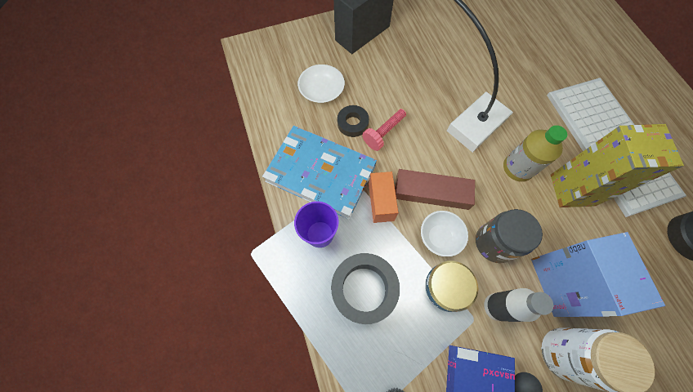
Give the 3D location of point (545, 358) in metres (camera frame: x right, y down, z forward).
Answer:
(0.329, 0.269, 0.548)

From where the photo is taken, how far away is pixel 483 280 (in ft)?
1.982

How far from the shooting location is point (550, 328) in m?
0.576

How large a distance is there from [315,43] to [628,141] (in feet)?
2.124

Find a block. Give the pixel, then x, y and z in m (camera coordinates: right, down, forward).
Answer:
(435,189), at (0.169, -0.012, 0.632)

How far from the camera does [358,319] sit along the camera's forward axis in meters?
0.534

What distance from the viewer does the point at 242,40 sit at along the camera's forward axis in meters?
0.801

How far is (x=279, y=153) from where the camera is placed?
26.14 inches

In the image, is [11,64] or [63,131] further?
[11,64]

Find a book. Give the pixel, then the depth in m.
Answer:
[320, 171], 0.651 m

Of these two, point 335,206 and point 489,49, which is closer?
point 489,49

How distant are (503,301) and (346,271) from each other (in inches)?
9.94

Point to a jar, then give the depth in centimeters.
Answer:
(599, 359), 43.8 centimeters

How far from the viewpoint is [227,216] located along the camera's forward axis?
1.533m

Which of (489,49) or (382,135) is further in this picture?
(382,135)

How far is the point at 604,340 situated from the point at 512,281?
0.168 m

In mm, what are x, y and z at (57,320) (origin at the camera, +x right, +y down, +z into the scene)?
(-1197, 517, 1374)

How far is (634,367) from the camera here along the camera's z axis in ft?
1.427

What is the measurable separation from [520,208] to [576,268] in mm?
171

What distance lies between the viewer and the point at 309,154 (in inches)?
26.12
